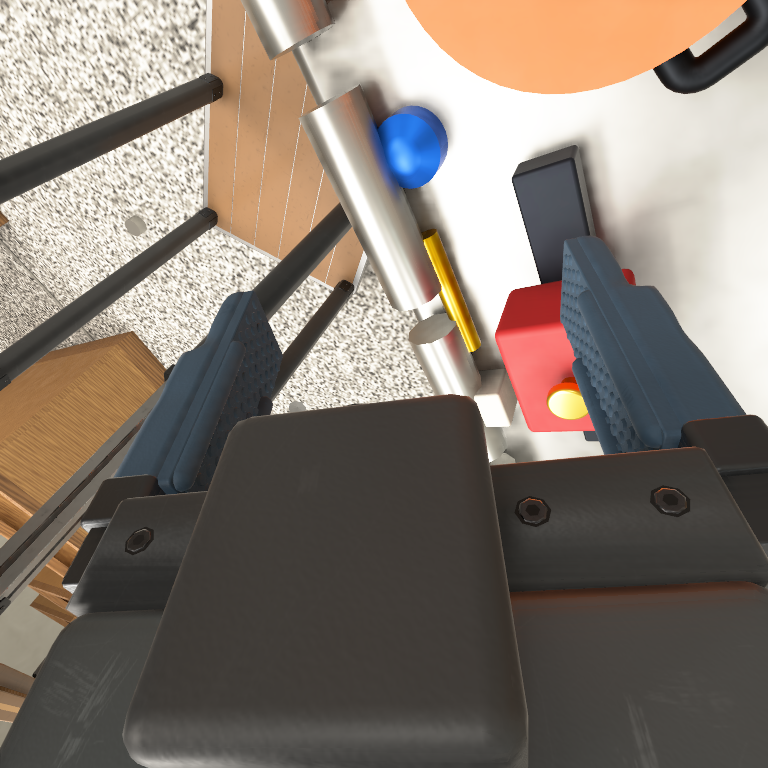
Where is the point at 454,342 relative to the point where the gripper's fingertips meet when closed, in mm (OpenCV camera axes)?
(78, -24, 429)

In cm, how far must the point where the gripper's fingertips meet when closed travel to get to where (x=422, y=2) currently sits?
26.2

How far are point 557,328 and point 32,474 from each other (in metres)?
2.402

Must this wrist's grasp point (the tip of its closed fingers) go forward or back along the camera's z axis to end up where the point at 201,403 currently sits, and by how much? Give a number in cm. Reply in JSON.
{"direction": "back", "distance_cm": 4.0}

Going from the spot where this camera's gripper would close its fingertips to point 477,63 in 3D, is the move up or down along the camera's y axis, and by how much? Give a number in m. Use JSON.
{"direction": "up", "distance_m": 0.184}

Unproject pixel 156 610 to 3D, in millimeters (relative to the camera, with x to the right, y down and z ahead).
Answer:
(-32, 32, 68)

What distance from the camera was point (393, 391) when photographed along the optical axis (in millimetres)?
2078

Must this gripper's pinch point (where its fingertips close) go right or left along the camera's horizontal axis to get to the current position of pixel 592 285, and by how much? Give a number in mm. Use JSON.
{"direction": "right", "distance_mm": 44}

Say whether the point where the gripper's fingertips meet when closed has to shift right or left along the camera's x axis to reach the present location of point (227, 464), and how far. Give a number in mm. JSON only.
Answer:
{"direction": "left", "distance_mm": 26}

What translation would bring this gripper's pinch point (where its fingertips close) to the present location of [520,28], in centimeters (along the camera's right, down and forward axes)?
(7.6, -19.2, 13.9)

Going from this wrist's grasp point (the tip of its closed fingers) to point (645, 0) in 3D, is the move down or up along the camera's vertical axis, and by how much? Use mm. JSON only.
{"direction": "up", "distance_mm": 186}

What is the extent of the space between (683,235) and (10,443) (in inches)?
97.16

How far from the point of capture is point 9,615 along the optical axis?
24.082 ft

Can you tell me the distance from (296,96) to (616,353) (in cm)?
136.3

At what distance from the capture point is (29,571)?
534 mm

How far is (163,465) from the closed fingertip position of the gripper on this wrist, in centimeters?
8.8

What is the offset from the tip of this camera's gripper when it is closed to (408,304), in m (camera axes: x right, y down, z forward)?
(0.020, -0.064, 0.392)

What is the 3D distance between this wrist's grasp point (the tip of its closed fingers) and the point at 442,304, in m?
0.468

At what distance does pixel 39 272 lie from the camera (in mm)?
2464

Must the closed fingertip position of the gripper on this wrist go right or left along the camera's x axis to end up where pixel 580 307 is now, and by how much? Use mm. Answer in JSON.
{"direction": "right", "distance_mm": 40}
